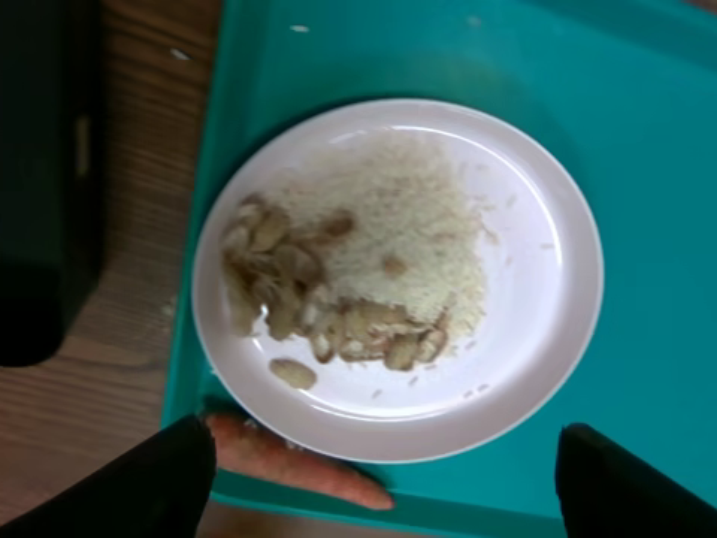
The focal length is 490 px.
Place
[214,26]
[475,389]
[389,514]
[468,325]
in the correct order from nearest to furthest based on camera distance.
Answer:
1. [214,26]
2. [468,325]
3. [475,389]
4. [389,514]

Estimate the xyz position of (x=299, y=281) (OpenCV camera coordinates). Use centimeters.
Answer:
(-2.5, 0.6, 21.3)

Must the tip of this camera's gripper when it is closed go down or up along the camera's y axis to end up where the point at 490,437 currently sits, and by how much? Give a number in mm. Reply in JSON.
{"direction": "down", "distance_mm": 56}

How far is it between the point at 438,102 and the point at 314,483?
0.701ft

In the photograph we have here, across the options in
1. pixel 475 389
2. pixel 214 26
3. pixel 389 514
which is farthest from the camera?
pixel 389 514

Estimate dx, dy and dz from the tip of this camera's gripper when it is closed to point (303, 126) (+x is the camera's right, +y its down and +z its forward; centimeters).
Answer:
(-2.5, -8.9, 9.2)

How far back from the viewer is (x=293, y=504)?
29.0cm

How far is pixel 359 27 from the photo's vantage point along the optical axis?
0.193 m

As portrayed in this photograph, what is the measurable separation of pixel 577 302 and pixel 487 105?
0.338 ft

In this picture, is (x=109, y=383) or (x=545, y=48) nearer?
(x=545, y=48)

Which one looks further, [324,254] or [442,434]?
[442,434]

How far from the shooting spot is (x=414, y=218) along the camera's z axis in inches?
8.38

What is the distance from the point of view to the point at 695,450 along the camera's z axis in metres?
0.289

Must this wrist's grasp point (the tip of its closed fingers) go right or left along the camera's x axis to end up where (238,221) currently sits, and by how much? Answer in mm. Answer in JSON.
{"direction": "left", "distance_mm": 57}

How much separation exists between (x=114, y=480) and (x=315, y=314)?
0.150 metres

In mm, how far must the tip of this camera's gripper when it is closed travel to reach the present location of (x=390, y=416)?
180

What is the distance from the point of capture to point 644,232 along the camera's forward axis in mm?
229

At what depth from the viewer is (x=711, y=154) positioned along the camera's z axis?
0.213 m

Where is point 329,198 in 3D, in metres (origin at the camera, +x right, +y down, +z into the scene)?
(-0.012, -0.031, 0.213)

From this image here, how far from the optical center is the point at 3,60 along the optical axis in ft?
0.654

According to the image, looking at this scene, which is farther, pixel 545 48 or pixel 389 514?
pixel 389 514

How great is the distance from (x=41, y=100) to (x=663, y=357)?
0.327m

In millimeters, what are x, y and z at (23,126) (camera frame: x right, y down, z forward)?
(-139, -59, 209)

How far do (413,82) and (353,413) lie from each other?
0.172m

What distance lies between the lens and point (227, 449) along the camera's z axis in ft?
0.840

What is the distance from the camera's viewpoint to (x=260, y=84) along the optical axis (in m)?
0.201

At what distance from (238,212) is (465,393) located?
0.502 ft
